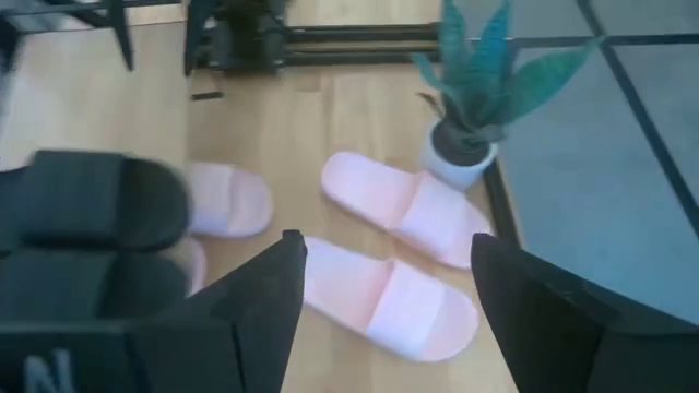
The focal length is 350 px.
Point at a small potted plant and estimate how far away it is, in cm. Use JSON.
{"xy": [492, 96], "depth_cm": 39.8}
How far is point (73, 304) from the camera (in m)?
0.255
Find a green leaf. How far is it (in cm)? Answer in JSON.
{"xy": [547, 72], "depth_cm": 37.2}
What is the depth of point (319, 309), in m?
0.444
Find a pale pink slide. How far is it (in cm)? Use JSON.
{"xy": [232, 194], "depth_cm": 45.8}
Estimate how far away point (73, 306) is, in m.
0.254
